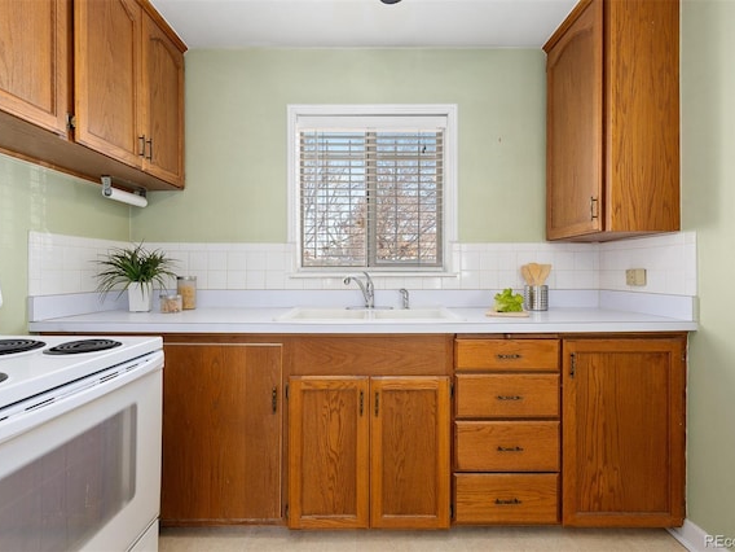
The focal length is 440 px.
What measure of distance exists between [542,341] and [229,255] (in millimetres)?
1673

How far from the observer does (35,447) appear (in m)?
0.98

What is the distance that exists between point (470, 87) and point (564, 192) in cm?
79

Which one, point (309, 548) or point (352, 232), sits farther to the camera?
point (352, 232)

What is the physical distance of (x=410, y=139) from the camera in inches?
101

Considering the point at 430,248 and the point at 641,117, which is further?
the point at 430,248

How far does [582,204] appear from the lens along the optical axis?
2036mm

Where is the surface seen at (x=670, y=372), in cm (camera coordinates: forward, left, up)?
(181, -125, -40)

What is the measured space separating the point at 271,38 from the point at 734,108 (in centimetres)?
210

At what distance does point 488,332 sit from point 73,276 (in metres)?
1.85

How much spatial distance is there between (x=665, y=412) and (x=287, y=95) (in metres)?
2.37

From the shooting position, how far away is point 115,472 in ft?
4.26

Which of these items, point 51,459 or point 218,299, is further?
point 218,299

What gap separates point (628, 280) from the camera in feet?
7.24

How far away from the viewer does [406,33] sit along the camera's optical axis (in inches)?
90.7

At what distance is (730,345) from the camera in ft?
5.41

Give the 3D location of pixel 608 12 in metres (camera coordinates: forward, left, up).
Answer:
(1.87, -1.03, 1.12)

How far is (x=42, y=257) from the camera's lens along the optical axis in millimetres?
1854

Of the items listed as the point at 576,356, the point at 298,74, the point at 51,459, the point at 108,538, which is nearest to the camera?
the point at 51,459

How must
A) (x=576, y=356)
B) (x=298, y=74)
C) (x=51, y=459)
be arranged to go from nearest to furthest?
1. (x=51, y=459)
2. (x=576, y=356)
3. (x=298, y=74)

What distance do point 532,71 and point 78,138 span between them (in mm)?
2210

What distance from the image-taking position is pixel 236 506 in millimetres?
1829

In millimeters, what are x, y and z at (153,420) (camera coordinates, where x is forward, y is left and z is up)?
(1477, 704, -475)
